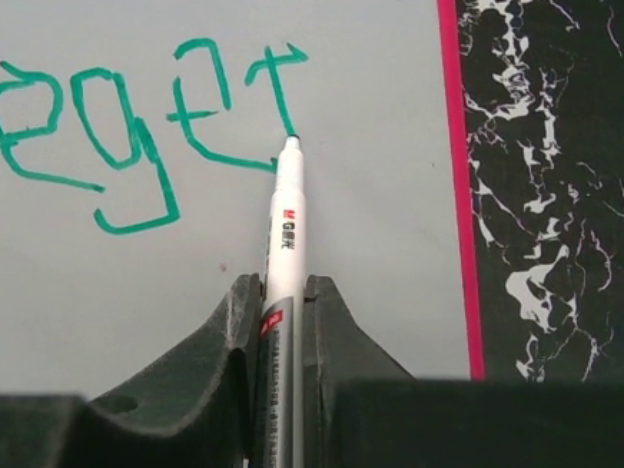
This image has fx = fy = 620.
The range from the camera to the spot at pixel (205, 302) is 0.212 m.
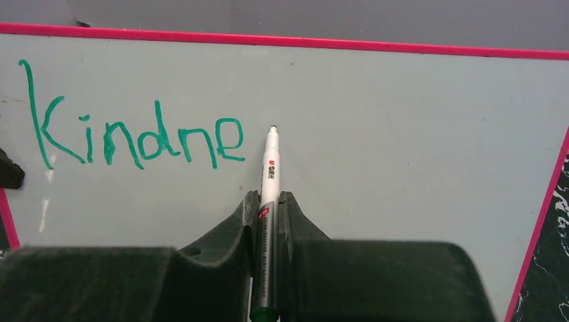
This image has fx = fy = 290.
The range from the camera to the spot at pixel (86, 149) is 0.187 m.
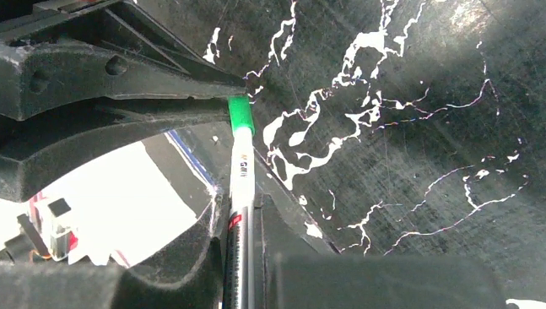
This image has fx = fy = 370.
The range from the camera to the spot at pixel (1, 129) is 0.122 m.
